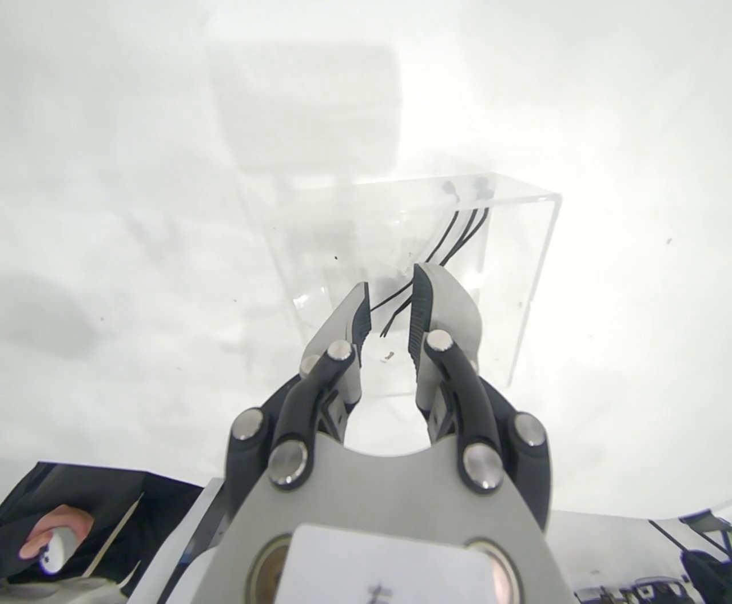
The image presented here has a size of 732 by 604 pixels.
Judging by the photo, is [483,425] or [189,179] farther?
[189,179]

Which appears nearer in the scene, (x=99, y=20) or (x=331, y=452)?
(x=331, y=452)

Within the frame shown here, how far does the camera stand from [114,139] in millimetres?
102

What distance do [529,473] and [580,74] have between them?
0.14m

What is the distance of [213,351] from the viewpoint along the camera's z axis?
162 mm

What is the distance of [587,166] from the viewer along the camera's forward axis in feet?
0.38

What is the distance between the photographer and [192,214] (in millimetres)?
118

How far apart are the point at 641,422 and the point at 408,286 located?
26.7 cm

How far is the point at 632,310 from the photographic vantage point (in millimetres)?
161

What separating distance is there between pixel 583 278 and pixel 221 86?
196 mm

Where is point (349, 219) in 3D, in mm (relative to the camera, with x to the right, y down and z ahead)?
(-18, -30, 122)

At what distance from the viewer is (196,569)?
0.26 m

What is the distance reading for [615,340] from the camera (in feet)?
0.57

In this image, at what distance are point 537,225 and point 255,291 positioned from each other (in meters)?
0.15

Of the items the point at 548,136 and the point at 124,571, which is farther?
the point at 124,571

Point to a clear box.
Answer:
(534, 264)

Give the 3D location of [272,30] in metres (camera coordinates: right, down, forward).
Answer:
(-0.040, -0.086, 0.088)

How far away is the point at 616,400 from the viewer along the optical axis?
21.1cm
